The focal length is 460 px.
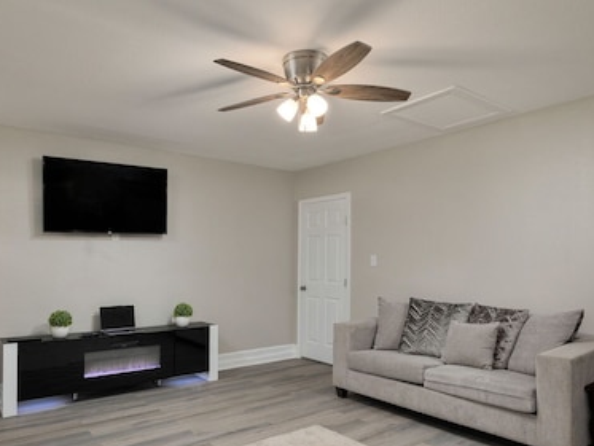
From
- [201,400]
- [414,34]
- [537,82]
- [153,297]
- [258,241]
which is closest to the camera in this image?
[414,34]

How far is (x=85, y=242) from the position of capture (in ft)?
14.4

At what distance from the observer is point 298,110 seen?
9.55ft

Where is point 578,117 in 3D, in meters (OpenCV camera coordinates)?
(2.10, -0.78, 3.64)

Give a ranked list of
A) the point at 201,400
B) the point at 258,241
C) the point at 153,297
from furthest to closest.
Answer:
1. the point at 258,241
2. the point at 153,297
3. the point at 201,400

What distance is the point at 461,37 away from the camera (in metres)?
2.64

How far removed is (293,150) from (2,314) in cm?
324

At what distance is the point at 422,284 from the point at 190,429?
260 cm

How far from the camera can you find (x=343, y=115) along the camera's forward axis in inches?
154

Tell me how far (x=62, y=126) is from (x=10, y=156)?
55cm

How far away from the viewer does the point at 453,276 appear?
4335 millimetres

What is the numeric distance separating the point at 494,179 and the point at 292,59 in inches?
91.1

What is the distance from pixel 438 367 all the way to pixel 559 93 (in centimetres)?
218

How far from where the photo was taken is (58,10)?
2.26m

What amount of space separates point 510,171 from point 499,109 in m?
0.54

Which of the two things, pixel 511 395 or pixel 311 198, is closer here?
pixel 511 395

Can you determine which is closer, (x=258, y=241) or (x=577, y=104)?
(x=577, y=104)

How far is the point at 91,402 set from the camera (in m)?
3.81

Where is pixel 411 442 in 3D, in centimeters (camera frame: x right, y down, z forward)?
(79, 153, 312)

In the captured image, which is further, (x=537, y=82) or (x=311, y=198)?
(x=311, y=198)

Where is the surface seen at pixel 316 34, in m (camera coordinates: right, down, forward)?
(0.09, -0.99, 2.54)

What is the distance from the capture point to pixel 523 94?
11.5ft

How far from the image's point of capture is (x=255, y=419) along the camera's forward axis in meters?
3.46
